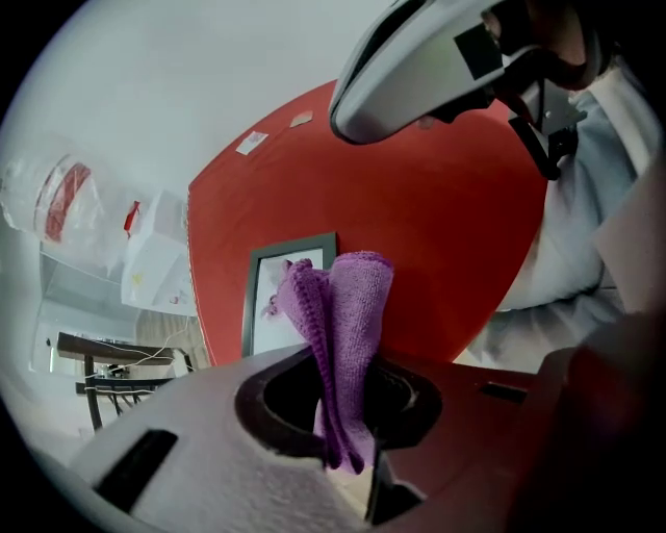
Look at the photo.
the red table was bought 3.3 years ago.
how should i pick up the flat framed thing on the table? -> by the edges of its frame, keeping it level
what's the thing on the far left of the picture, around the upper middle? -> a clear plastic bag or wrap with a red stripe
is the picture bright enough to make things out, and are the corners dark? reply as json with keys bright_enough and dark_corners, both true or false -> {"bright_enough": true, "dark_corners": true}
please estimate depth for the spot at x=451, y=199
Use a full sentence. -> The estimated depth of the spot at x=451, y=199 from the camera is 147 millimetres.
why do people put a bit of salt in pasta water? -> it seasons the pasta while it cooks so it tastes less bland.
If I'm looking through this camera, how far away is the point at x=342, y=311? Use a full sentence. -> The estimated depth of the point at x=342, y=311 from the camera is 90 millimetres.
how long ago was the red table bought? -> the red table was bought 3.3 years ago.
